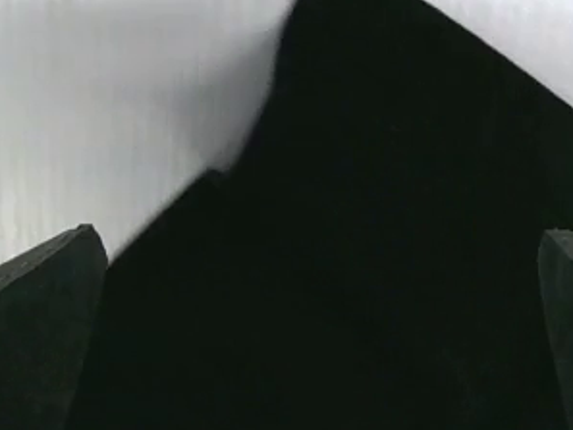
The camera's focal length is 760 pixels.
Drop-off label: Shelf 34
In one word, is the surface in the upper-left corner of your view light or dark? Light
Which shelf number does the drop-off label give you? The label gives shelf 34.
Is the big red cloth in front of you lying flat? The big cloth-like item in front of you is black, not red.
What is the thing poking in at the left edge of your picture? It looks like one of your own gripper's dark fingers.
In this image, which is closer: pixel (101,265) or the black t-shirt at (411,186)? pixel (101,265)
